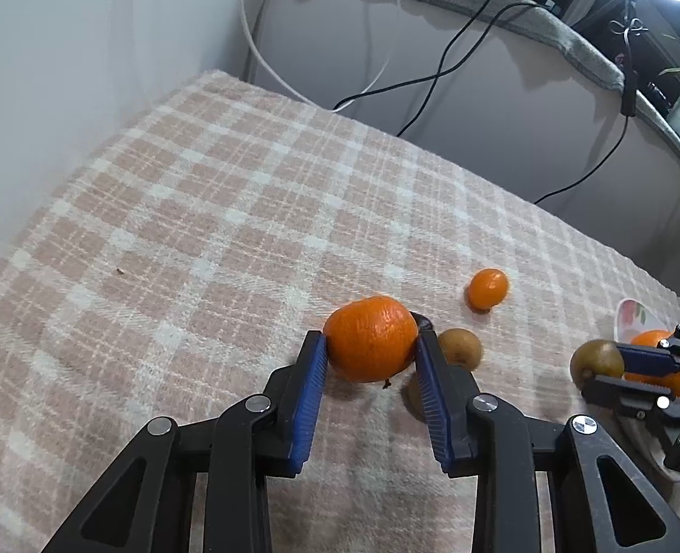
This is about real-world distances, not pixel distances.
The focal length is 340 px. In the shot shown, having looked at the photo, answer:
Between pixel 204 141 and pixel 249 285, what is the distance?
0.12 m

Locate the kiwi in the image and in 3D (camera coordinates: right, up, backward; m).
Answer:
(595, 360), at (0.138, -0.049, -0.140)

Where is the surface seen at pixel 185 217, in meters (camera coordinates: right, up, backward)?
(-0.085, 0.031, -0.168)

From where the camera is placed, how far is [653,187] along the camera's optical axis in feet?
1.25

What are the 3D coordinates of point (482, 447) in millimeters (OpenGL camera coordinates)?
(33, -42, -68)

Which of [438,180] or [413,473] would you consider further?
[438,180]

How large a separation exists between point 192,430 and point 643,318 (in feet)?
1.19

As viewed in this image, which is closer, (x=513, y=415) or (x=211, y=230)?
(x=513, y=415)

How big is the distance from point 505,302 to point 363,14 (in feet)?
1.18

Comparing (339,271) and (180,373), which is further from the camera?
(339,271)

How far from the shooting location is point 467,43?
31.6 cm

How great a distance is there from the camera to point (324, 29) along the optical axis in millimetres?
335

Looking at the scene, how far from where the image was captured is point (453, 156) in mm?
448

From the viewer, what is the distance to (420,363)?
10.8 cm

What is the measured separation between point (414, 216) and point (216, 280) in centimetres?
14.1

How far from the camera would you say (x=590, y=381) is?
0.442 ft

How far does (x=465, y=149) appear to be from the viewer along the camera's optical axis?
1.428 feet

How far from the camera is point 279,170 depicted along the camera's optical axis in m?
0.21
